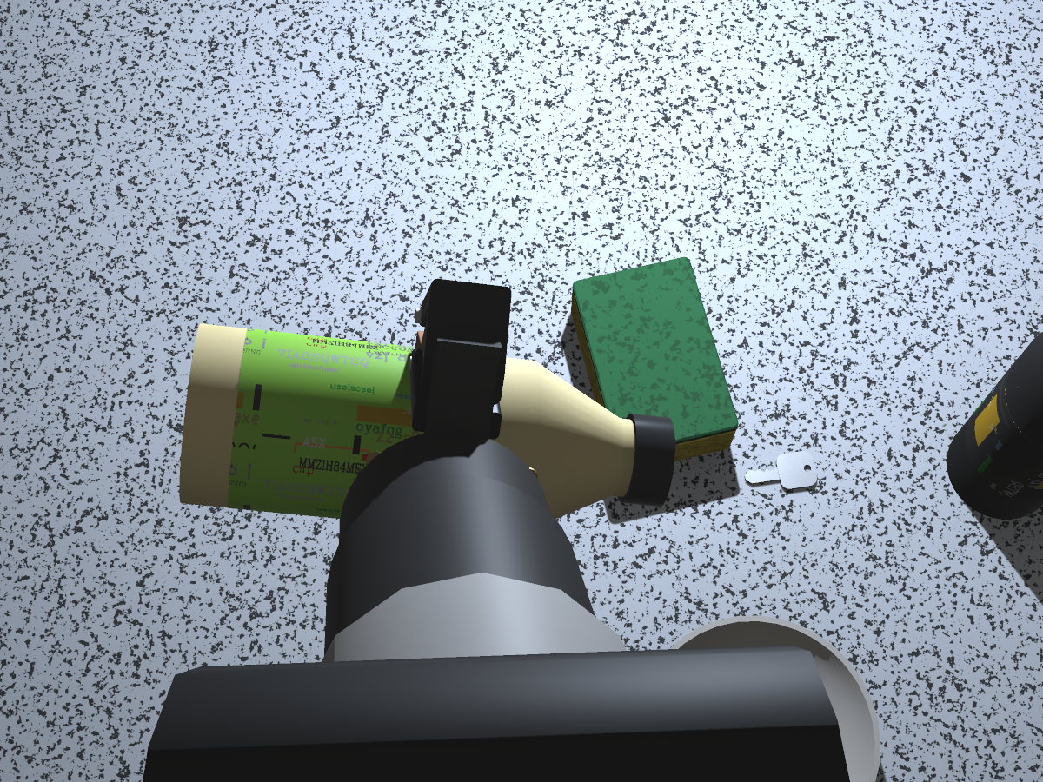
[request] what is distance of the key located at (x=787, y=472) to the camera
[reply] 87.3 centimetres or so.
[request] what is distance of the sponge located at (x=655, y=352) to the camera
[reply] 85.8 centimetres or so.
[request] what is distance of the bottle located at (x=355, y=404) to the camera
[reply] 49.0 centimetres or so.
